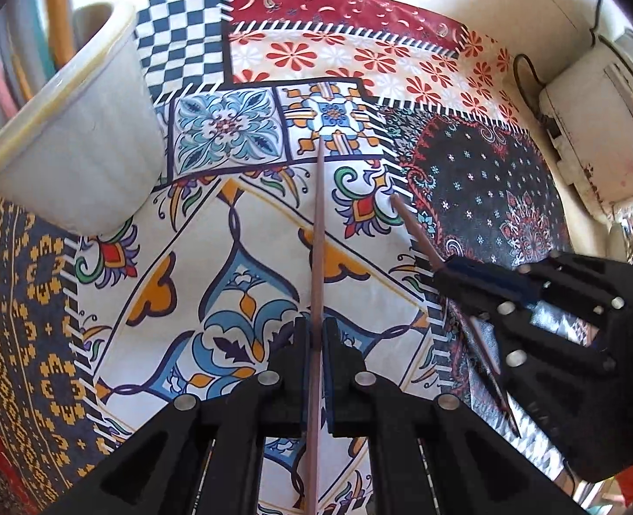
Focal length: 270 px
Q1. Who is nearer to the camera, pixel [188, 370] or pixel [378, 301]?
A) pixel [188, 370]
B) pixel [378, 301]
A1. A

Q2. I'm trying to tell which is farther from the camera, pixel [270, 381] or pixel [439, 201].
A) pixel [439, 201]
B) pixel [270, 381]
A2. A

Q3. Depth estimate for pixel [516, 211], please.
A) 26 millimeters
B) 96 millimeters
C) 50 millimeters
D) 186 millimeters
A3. D

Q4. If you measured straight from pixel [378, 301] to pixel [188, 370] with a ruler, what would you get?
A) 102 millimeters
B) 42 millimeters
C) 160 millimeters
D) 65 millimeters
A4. A

